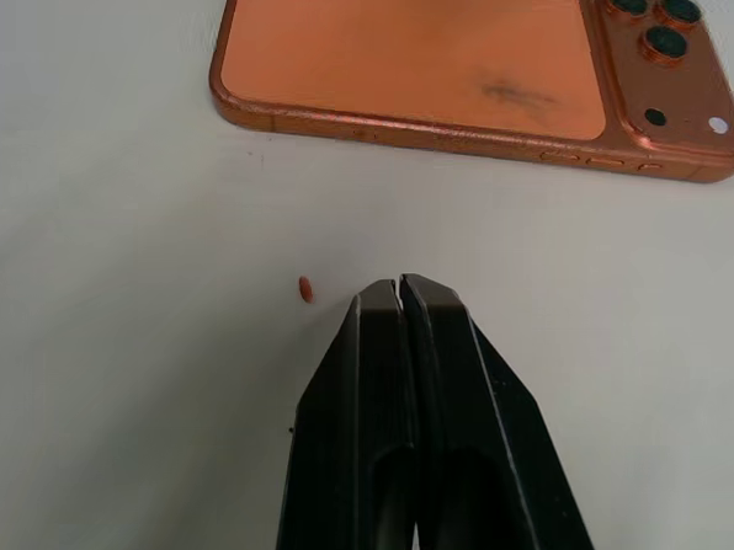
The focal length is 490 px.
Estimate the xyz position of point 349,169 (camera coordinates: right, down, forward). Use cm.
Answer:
(-0.5, -2.8, 12.6)

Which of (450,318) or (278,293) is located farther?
(278,293)

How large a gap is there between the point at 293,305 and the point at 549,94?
0.095m

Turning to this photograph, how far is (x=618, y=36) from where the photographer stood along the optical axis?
0.152m

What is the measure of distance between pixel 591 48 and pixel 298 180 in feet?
0.337

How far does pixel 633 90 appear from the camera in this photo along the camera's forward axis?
0.467 ft

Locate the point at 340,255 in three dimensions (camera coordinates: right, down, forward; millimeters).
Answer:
(-6, -5, 116)

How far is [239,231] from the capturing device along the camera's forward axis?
0.116 metres

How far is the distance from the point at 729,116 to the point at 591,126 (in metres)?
0.047

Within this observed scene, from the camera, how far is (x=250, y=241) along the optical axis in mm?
115

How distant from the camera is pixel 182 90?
5.06 inches

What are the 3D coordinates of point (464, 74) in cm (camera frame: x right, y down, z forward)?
(2.8, -5.7, 13.5)

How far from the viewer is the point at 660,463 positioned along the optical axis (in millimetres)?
110

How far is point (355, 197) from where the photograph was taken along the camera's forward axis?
0.123 metres

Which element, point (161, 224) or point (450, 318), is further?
point (161, 224)

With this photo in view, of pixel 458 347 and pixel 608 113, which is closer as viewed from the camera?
pixel 458 347

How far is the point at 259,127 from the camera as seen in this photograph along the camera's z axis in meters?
0.126

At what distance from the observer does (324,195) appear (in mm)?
122

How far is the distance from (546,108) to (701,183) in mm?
57

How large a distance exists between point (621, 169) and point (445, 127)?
5.5 centimetres
